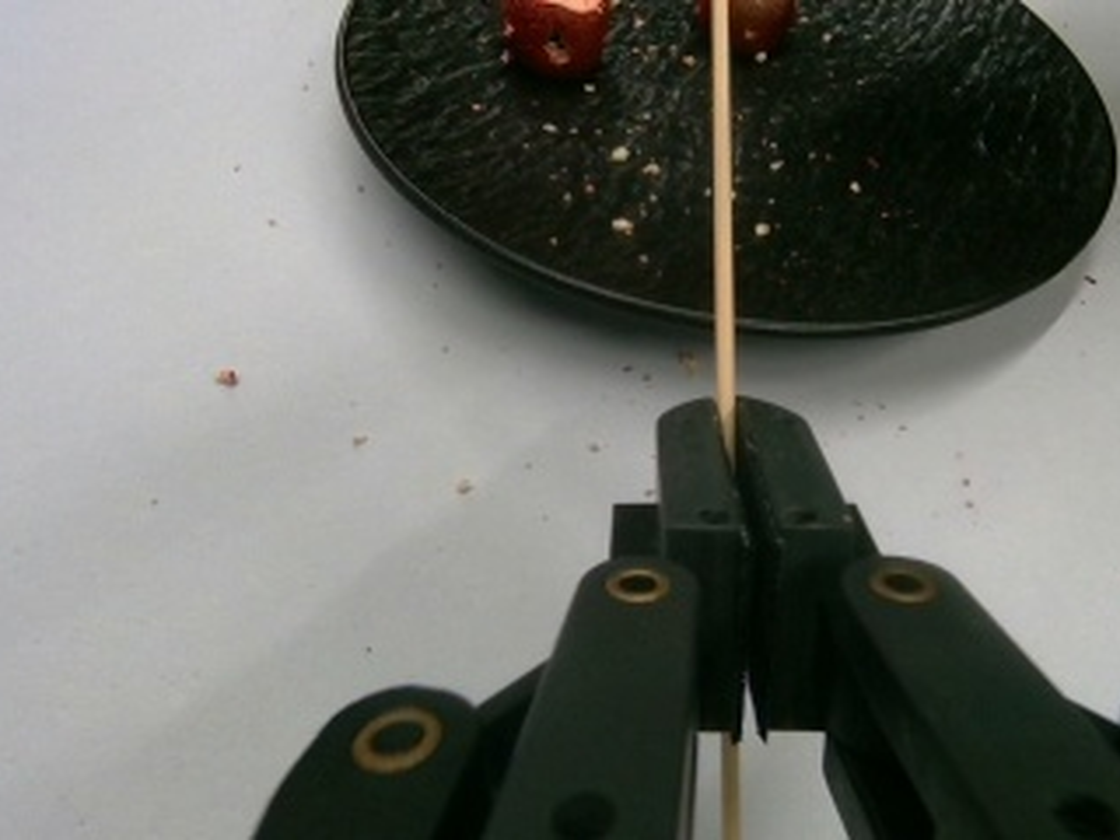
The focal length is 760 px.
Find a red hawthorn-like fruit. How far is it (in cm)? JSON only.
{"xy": [537, 43], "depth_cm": 20.3}
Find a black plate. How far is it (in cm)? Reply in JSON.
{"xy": [929, 145], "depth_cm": 21.1}
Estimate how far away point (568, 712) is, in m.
0.06
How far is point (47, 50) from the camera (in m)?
0.21
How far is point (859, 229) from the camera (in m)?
0.18
